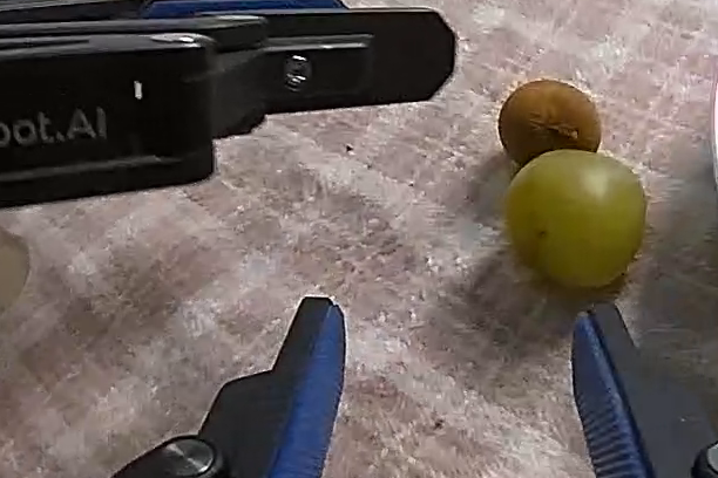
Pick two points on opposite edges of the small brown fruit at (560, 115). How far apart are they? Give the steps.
Real span: about 2.7 cm
Edge pixels: (497, 132), (596, 107)
Span in the image = sqrt((596 - 497)^2 + (132 - 107)^2) = 102 px
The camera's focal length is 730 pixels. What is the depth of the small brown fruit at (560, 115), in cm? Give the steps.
Depth = focal length * real span / span in the image = 730 * 2.7 / 102 = 19.3 cm
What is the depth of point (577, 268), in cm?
16.1
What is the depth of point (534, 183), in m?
0.168
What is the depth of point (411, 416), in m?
0.159
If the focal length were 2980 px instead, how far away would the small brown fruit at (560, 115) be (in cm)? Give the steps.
Depth = focal length * real span / span in the image = 2980 * 2.7 / 102 = 78.9 cm
